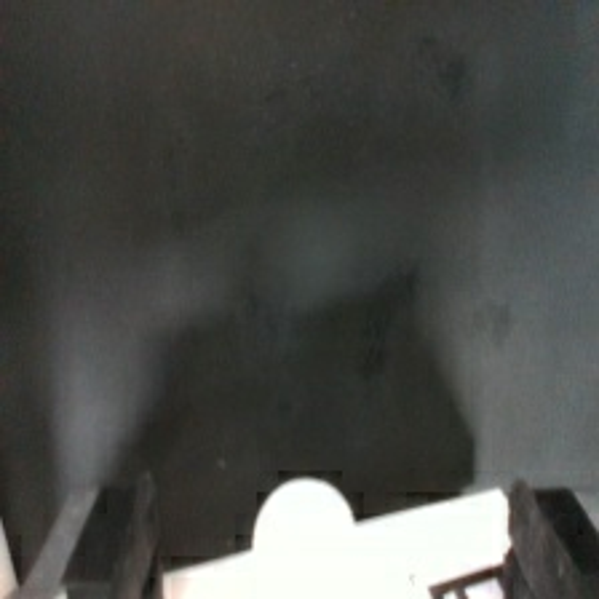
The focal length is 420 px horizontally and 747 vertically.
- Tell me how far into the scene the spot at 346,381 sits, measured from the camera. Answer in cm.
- approximately 10.6 cm
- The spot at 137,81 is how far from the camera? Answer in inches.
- approximately 3.5 in
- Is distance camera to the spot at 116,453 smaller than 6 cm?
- no
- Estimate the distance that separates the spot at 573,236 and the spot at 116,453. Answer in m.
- approximately 0.120 m
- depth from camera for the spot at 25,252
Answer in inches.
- approximately 3.5 in
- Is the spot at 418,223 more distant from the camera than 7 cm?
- yes
